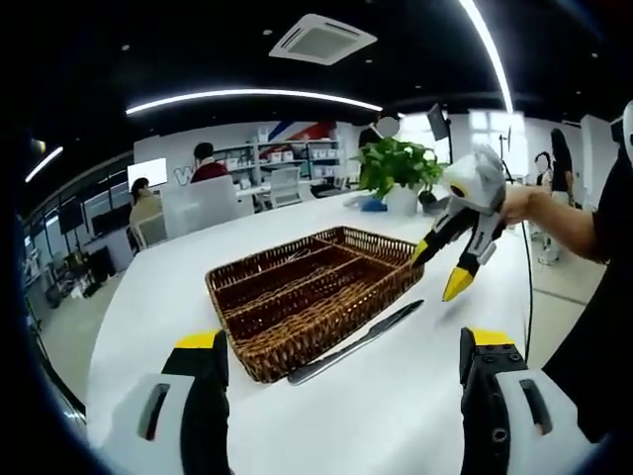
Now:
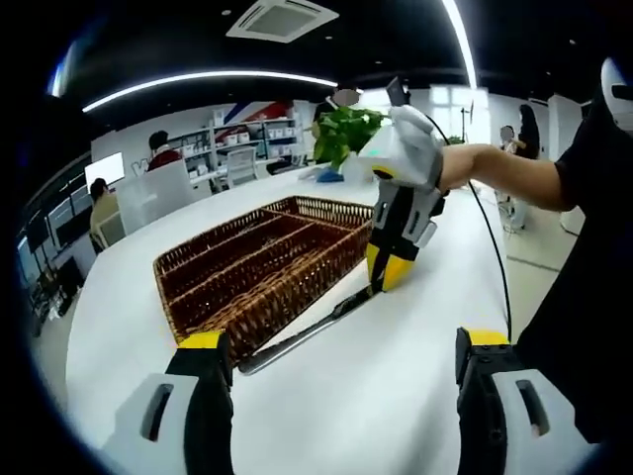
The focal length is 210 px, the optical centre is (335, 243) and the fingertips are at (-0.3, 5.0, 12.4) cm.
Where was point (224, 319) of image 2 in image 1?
[275, 336]
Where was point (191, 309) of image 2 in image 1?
[245, 323]
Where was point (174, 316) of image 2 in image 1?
[230, 329]
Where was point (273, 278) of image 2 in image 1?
[322, 304]
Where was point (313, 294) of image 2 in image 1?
[358, 322]
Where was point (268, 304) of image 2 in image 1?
[321, 328]
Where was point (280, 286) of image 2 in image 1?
[333, 314]
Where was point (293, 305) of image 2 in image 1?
[340, 330]
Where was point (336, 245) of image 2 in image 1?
[383, 281]
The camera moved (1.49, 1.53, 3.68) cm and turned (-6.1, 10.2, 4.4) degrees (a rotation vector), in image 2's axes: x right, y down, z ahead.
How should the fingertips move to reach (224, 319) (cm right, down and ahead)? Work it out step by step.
Match in image 1: (275, 336)
Lens distortion: too large to triangulate
Estimated depth ≈ 21.4 cm
Right of the camera ≈ -13.4 cm
Down from the camera ≈ 9.0 cm
From the fingertips = (right, down, depth) − fingertips = (-13.4, 9.0, 21.4) − (-0.3, 5.0, 12.4) = (-13.1, 4.0, 9.0) cm
Would the fingertips close on that exact spot? no
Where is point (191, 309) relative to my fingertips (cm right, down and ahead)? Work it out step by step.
Match in image 1: (245, 323)
Lens distortion: too large to triangulate
Estimated depth ≈ 19.6 cm
Right of the camera ≈ -17.0 cm
Down from the camera ≈ 7.7 cm
From the fingertips = (right, down, depth) − fingertips = (-17.0, 7.7, 19.6) − (-0.3, 5.0, 12.4) = (-16.7, 2.7, 7.2) cm
Would the fingertips close on that exact spot? no
